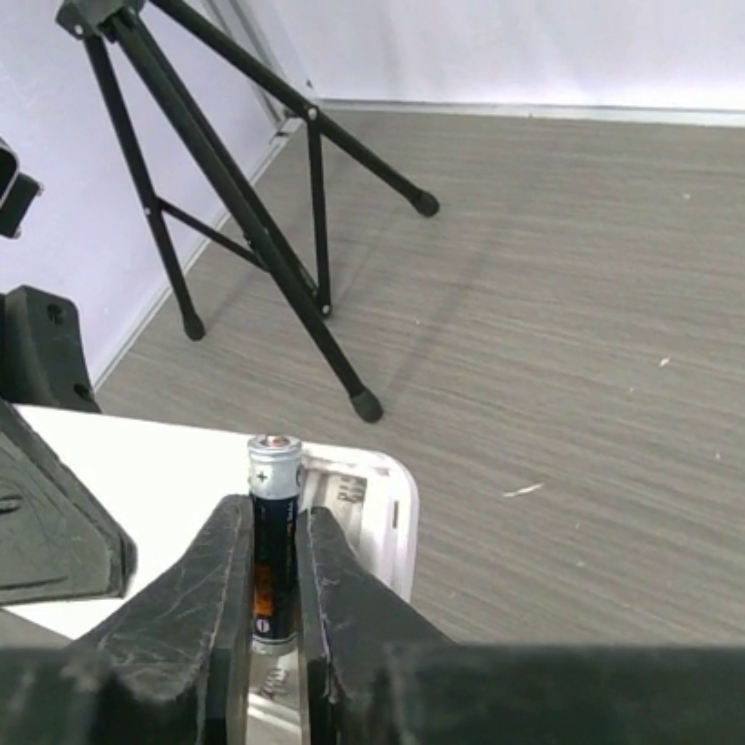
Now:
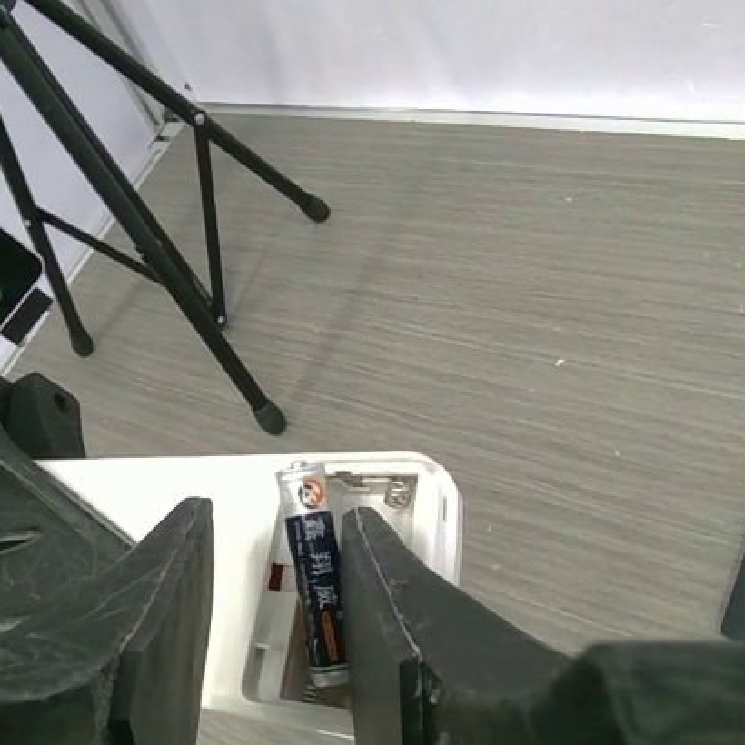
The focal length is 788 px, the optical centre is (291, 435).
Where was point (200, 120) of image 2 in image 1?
[313, 115]
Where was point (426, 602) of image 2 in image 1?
on the gripper
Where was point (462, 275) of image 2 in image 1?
[569, 271]
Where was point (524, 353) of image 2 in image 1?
[627, 352]
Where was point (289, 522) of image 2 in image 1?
moved
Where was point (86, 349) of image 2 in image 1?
[197, 334]
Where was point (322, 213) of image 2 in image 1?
[431, 207]
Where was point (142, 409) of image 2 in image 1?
[246, 393]
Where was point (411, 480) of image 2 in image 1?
moved
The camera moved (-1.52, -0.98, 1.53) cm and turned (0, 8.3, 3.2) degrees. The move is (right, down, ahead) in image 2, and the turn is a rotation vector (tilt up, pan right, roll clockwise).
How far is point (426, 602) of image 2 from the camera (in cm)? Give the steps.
Same point in image 1: it moves with the camera, so can't triangulate
Estimated depth: about 9.6 cm
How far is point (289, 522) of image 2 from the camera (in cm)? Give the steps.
Same point in image 1: it moved, so can't triangulate
Estimated depth: about 15.3 cm
